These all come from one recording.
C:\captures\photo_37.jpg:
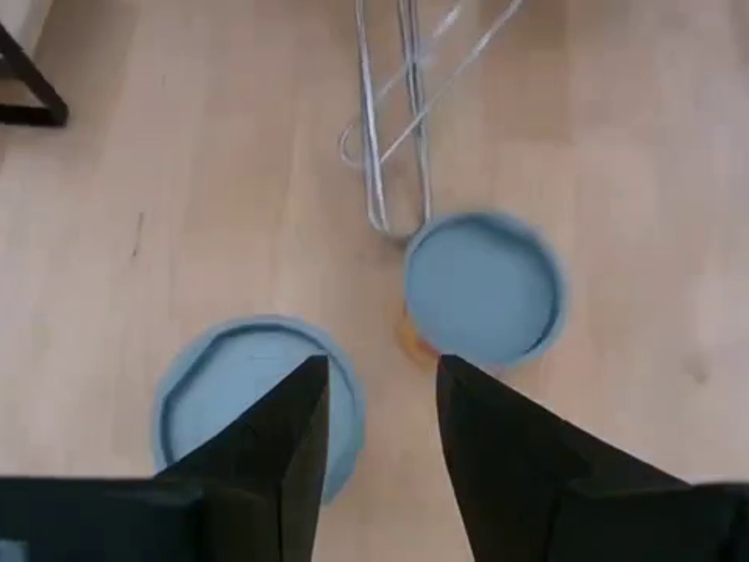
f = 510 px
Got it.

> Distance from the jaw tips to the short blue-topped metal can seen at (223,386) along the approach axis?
approx. 0.040 m
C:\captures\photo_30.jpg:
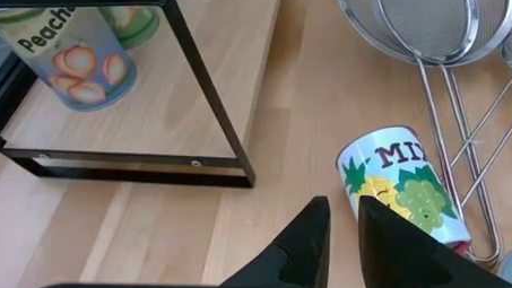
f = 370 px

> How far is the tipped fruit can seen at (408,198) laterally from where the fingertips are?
right: 0.050 m
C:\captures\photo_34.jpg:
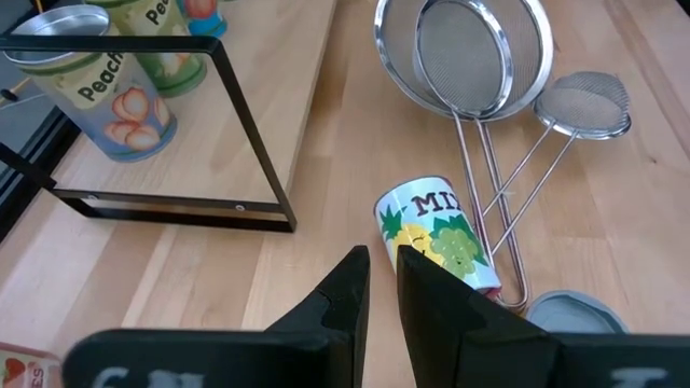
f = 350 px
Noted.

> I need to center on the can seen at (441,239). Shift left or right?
right
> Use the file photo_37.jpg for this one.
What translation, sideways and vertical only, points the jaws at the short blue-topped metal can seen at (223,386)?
left: 0.044 m, down: 0.027 m
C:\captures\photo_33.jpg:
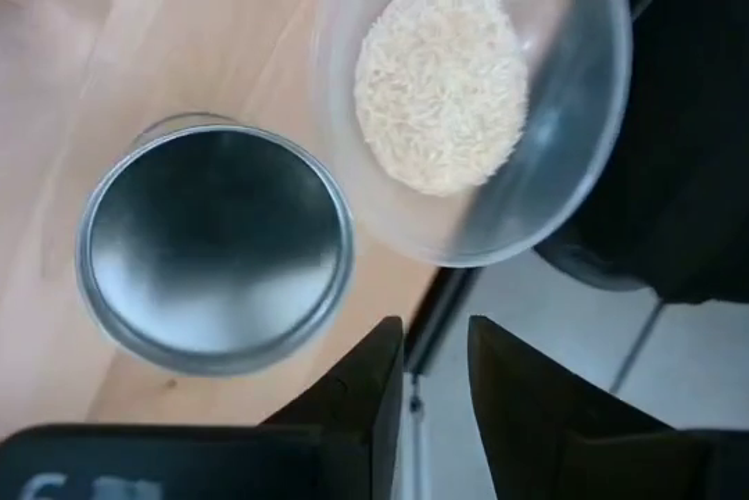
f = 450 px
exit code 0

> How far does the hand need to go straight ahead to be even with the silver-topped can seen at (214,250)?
approx. 0.009 m
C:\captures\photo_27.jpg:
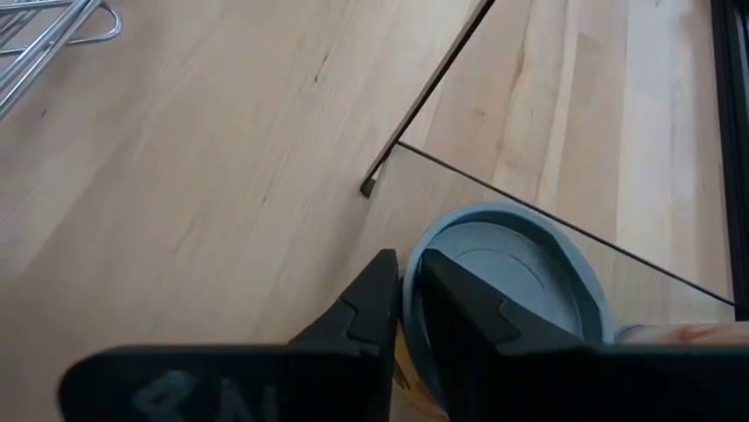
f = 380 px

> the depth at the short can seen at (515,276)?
approx. 0.112 m
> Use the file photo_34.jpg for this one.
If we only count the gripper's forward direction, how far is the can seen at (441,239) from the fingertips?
approx. 0.105 m
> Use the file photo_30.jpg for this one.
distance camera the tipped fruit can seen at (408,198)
approx. 0.220 m
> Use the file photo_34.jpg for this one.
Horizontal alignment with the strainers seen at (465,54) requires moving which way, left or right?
right
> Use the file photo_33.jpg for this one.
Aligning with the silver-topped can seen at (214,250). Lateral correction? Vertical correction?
left: 0.055 m, up: 0.018 m
